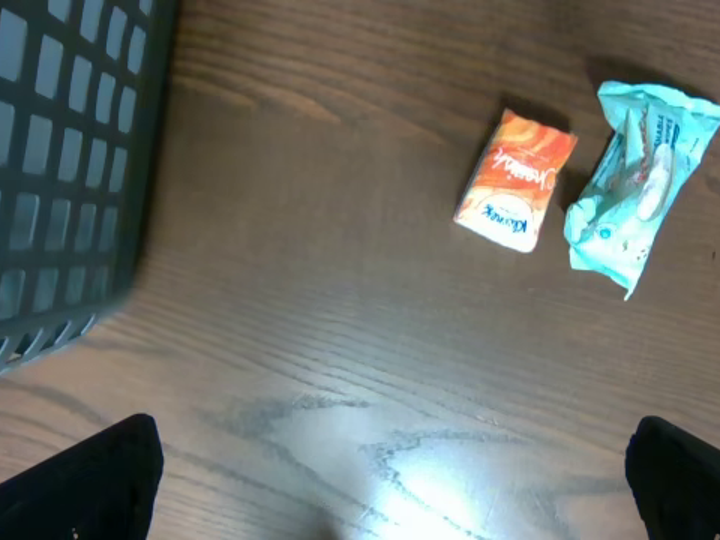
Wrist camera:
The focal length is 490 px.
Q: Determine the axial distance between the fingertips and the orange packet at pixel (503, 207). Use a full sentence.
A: Along the gripper's pointing direction, the orange packet at pixel (503, 207) lies ahead of the fingertips by 20.3 centimeters.
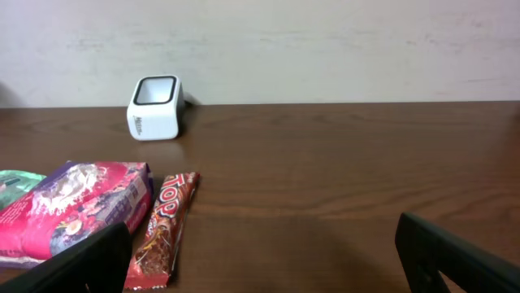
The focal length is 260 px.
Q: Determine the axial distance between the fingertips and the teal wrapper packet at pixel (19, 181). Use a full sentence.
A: Along the gripper's pointing direction, the teal wrapper packet at pixel (19, 181) lies ahead of the fingertips by 20.8 centimeters.
